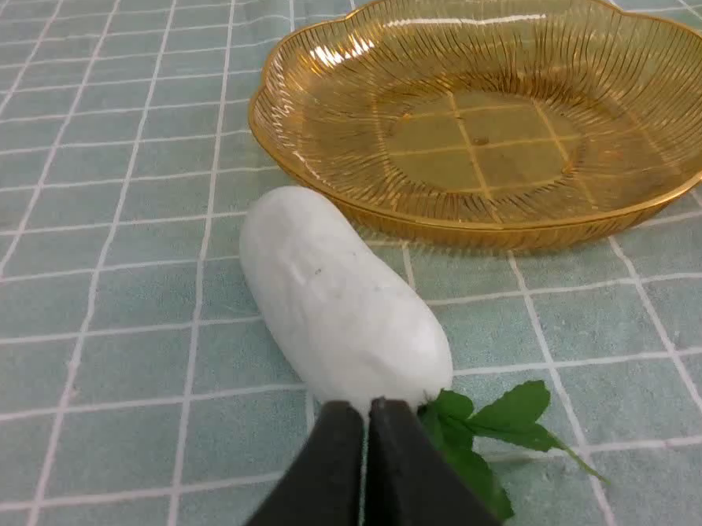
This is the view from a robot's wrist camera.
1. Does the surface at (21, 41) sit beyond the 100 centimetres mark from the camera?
no
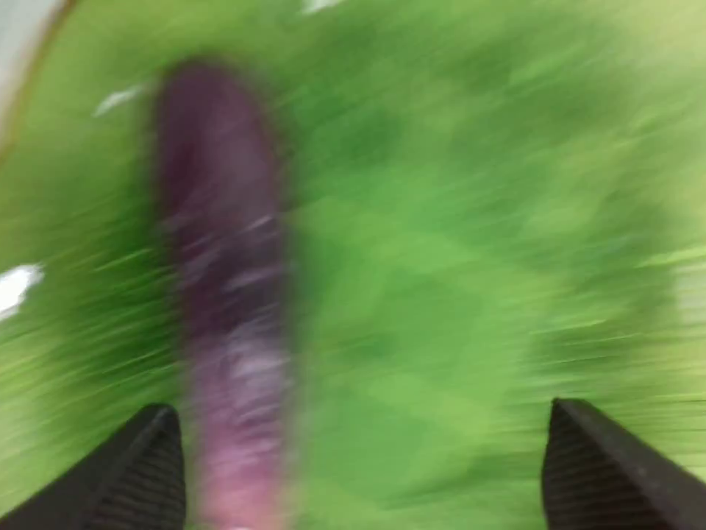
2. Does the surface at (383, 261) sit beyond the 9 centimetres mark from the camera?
yes
